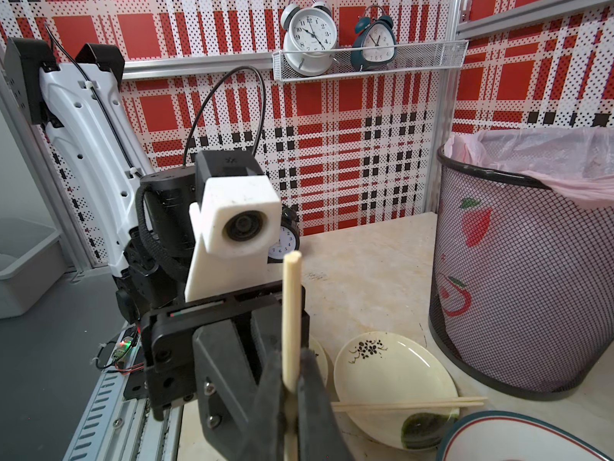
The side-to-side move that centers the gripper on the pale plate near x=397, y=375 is 15 cm to the right.
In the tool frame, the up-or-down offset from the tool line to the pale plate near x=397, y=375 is 25 cm down.
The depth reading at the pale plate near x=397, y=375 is 36 cm.
